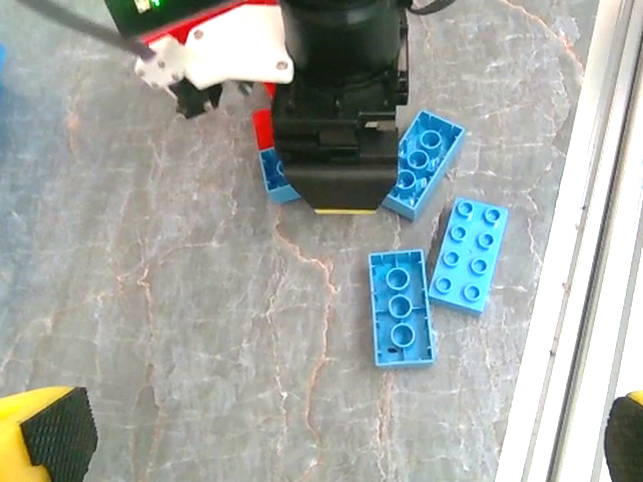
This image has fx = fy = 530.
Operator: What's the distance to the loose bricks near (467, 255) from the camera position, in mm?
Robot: 304
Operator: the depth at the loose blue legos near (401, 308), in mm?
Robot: 305
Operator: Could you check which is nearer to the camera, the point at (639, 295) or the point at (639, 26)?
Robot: point at (639, 295)
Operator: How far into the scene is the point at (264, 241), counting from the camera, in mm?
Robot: 350
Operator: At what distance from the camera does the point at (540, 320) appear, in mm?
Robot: 304
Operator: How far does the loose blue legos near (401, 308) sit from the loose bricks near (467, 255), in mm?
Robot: 49
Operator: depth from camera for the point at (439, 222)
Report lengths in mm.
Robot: 333
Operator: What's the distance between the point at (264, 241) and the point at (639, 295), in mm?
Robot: 228
